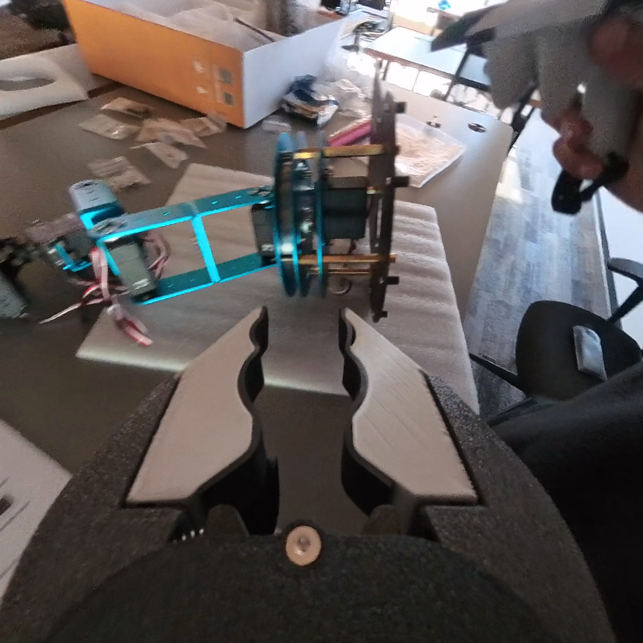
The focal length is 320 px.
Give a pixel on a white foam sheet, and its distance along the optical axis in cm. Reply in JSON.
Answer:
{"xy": [420, 290], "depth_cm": 32.4}

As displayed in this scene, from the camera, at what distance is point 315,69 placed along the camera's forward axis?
59.4cm

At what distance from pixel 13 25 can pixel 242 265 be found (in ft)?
14.720

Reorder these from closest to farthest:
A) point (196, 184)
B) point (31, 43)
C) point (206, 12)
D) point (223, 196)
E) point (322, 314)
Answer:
point (223, 196) → point (322, 314) → point (196, 184) → point (206, 12) → point (31, 43)

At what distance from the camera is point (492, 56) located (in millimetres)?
238

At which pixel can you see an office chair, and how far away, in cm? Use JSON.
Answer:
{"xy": [566, 352], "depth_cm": 120.3}

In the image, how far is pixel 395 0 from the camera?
326.8 centimetres

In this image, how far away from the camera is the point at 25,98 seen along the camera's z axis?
1.334 ft

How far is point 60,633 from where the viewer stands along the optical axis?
38mm

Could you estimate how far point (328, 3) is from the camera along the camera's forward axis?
2419 mm

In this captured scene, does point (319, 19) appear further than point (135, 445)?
Yes

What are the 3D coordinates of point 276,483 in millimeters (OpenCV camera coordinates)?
(-31, 106, 199)

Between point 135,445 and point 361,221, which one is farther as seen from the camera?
point 361,221

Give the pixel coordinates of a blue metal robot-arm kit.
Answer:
(192,242)

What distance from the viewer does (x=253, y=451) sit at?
0.226ft

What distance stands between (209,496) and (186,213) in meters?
0.197

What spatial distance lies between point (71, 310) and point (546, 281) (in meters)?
2.607

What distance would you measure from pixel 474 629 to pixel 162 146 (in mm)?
500

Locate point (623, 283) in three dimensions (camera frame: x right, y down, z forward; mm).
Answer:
(1950, -237, 2166)

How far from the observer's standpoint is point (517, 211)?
107.22 inches
